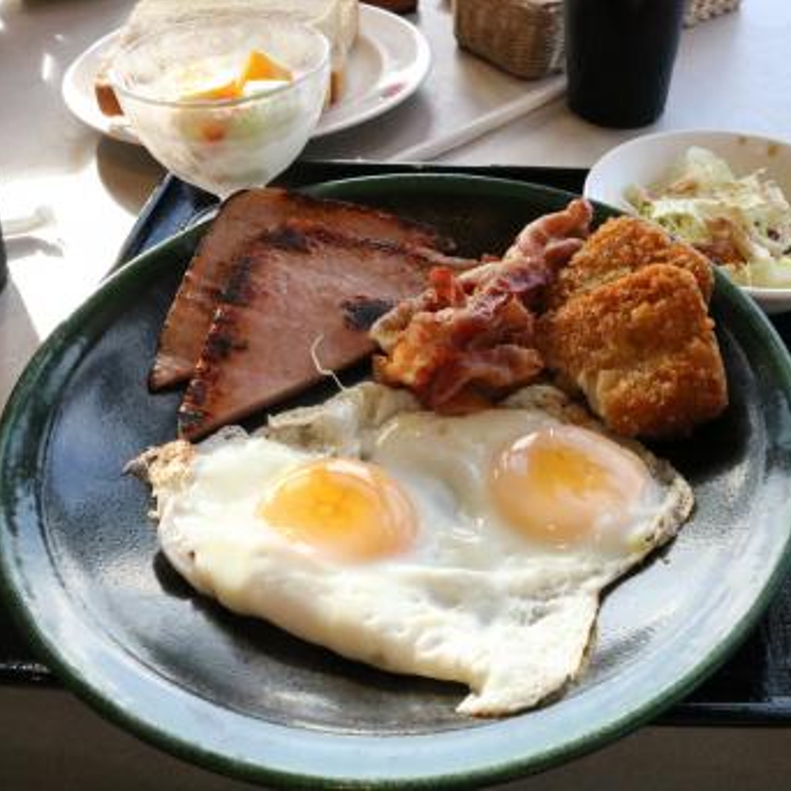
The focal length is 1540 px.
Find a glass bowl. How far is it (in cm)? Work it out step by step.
Pixel: (223, 121)
Edges: (119, 102), (327, 91)
Size in the image = √((327 − 119)² + (102 − 91)²) = 208 px
Real size ≈ 8.8 cm
Distance from the camera = focal length × real size ÷ size in the image = 1540 × 8.8 ÷ 208 = 65.2 cm
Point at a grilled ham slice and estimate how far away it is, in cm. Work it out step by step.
Pixel: (230, 246)
Edges: (151, 368), (357, 204)
Size in the image = √((357 − 151)² + (368 − 204)²) = 263 px
Real size ≈ 10.0 cm
Distance from the camera = focal length × real size ÷ size in the image = 1540 × 10.0 ÷ 263 = 58.6 cm
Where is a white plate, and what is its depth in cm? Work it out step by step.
Pixel: (364, 75)
Edges: (63, 98), (429, 65)
Size in the image = √((429 − 63)² + (98 − 65)²) = 367 px
Real size ≈ 19.0 cm
Distance from the camera = focal length × real size ÷ size in the image = 1540 × 19.0 ÷ 367 = 79.7 cm
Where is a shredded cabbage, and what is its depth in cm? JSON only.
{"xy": [743, 223], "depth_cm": 65.6}
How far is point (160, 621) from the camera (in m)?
0.479
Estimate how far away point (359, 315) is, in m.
0.580
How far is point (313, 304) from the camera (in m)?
0.580
